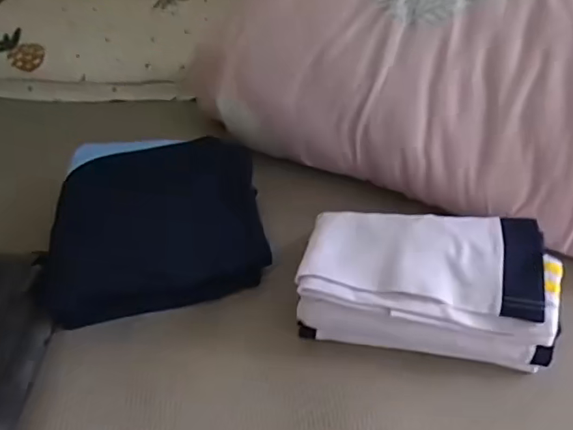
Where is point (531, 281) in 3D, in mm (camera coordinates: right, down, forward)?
(239, 65, 464)

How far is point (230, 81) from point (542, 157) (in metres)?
0.433

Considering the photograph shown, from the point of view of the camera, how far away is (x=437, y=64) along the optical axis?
23.74 inches

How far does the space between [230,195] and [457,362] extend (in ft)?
1.104

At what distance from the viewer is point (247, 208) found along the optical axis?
25.18 inches

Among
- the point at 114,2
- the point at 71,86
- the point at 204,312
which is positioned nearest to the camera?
the point at 204,312

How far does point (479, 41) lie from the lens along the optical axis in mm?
595

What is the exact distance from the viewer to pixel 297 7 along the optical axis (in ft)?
2.413

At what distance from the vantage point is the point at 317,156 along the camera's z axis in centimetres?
71.8

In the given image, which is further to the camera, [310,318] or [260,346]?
[260,346]

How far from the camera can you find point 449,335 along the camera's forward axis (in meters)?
0.473

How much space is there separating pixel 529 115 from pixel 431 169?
127mm

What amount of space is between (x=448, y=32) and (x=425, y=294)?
34.7 cm

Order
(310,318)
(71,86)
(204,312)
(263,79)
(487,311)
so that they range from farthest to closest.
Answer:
(71,86)
(263,79)
(204,312)
(310,318)
(487,311)

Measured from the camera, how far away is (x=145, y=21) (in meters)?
1.036

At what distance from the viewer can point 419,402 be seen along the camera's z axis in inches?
18.73

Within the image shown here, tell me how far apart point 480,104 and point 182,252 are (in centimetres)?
40.0

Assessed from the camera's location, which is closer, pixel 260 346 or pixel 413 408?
pixel 413 408

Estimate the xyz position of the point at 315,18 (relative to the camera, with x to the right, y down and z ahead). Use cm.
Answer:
(4.4, -29.7, 72.8)

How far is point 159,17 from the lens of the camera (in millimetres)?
1032

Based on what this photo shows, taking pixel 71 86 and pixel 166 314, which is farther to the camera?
pixel 71 86

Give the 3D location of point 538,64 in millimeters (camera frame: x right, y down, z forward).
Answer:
(299, -178, 565)

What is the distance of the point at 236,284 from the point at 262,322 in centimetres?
5.9
